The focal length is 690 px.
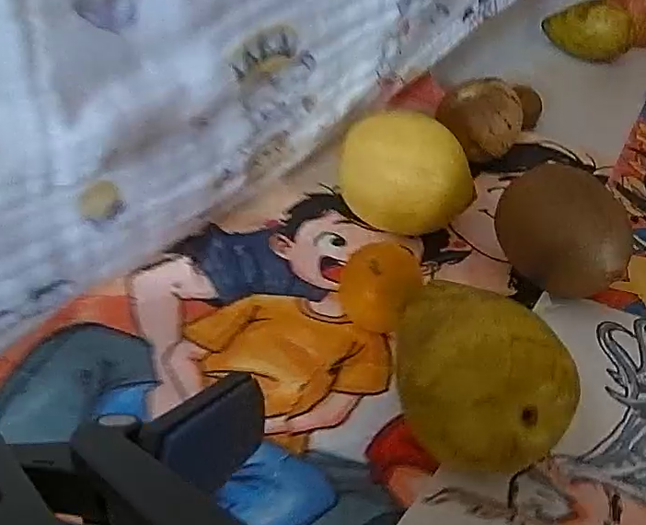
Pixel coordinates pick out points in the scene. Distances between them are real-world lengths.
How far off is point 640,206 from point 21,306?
0.29 metres

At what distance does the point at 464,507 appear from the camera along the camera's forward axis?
7.61 inches

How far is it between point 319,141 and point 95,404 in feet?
0.49

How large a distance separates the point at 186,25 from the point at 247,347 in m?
0.11

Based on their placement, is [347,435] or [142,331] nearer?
[347,435]

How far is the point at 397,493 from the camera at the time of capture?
200mm

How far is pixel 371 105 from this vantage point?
329 mm

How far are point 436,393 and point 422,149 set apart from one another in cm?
12.8

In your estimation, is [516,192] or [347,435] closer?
[347,435]

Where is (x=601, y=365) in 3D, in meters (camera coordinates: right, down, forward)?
(0.100, 0.039, 0.232)

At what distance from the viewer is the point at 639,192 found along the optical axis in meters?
0.34

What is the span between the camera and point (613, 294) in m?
0.27

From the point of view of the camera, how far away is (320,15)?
252 mm

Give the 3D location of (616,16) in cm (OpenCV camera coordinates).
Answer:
(21.9, -19.0, 46.4)

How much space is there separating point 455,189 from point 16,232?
7.04 inches

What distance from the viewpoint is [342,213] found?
31.9 cm

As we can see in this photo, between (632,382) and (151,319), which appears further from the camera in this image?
(151,319)

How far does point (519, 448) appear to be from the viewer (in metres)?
0.18

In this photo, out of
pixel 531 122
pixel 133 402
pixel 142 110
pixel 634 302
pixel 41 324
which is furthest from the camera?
pixel 531 122

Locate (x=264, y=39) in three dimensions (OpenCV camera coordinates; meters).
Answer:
(-0.023, -0.077, 0.232)

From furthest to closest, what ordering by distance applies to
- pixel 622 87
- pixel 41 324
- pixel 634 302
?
1. pixel 622 87
2. pixel 634 302
3. pixel 41 324

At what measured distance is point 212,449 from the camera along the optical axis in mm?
117
